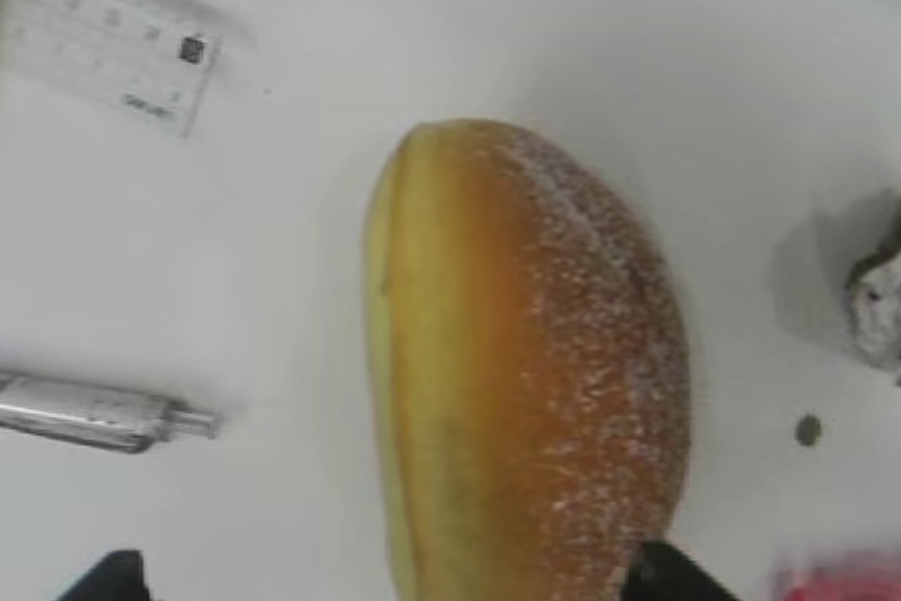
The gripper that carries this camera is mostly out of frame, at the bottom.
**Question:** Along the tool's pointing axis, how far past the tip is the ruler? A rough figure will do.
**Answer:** The remaining forward travel before the fingers are even with the ruler is 0.14 m.

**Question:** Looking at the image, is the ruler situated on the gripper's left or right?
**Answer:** From the hand's current position, the ruler is to the left.

